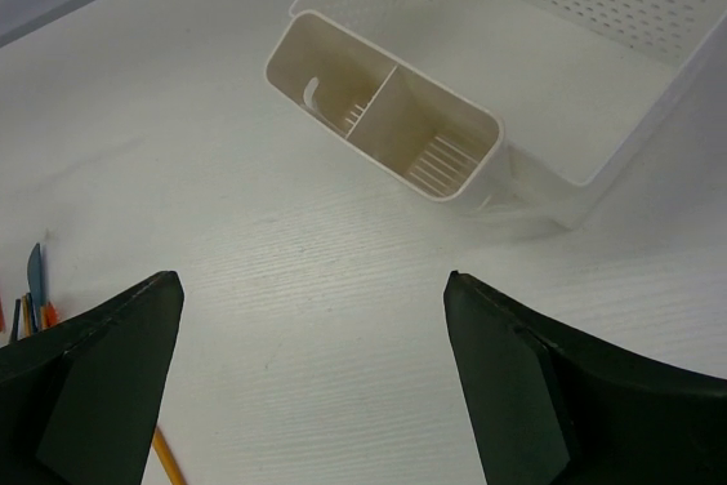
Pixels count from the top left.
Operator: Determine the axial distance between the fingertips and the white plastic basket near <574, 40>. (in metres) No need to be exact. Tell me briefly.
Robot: Approximately 0.22 metres.
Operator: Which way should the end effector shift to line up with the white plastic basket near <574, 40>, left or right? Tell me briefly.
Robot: Right, that's it.
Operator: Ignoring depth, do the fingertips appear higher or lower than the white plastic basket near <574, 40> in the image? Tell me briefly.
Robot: The fingertips are lower in the image.
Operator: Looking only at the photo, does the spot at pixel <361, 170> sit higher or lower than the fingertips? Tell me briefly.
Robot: In the photo, the spot at pixel <361, 170> appears higher than the fingertips.
